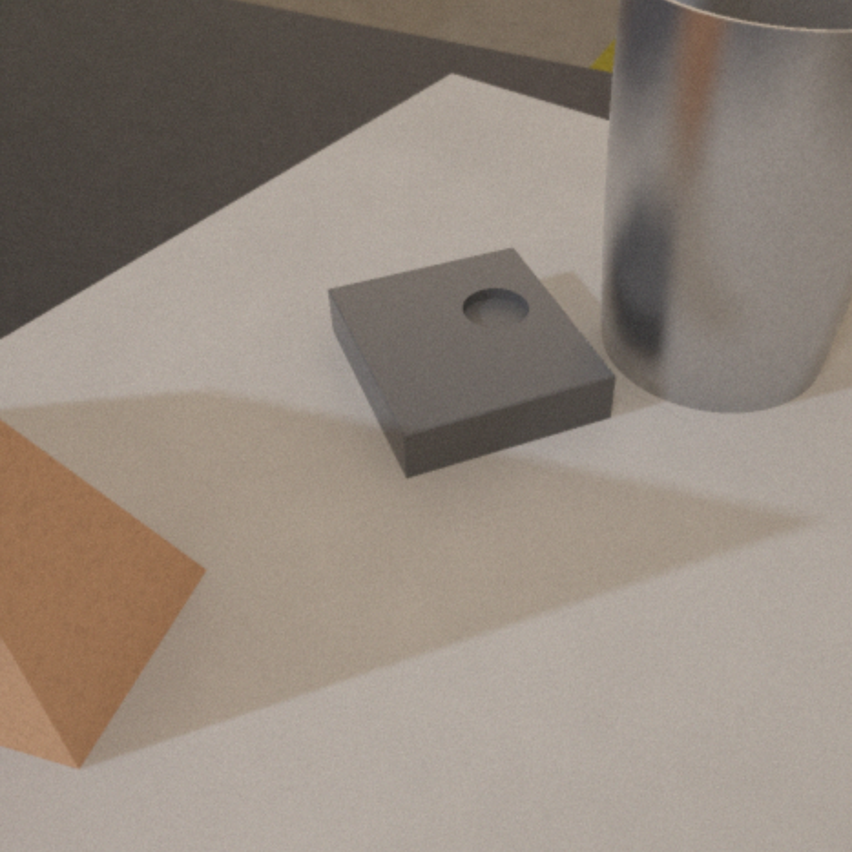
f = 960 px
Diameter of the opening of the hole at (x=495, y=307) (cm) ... 1.9
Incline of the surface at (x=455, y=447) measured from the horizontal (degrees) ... 90
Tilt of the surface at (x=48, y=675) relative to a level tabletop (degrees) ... 90
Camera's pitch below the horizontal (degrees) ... 44
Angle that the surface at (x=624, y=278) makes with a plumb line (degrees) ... 3
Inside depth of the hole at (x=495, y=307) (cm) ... 0.4
